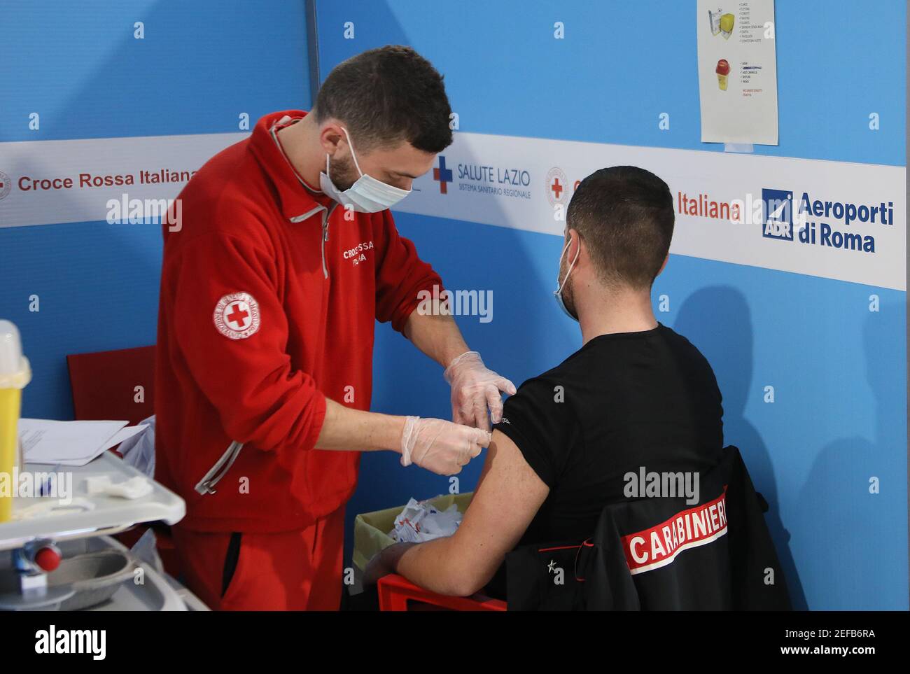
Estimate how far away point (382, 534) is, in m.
2.740
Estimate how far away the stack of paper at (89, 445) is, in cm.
192.6
